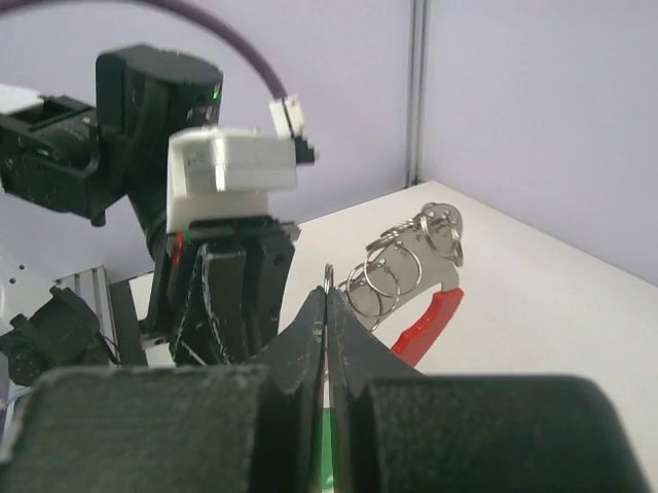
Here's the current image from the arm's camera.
Query: So how far away from us is pixel 257,123 in this picture? No need to be exact. Say it as you would aloud.
Result: Seventy-eight centimetres
Query: Using depth, how far is pixel 436,140 from pixel 167,77? No need to be exact. Say it as you would aloud.
Result: Eighty-one centimetres
Query: Next, the distance between pixel 120,105 and pixel 584,331. No need to be exact. Say it as you would aloud.
Result: Fifty-nine centimetres
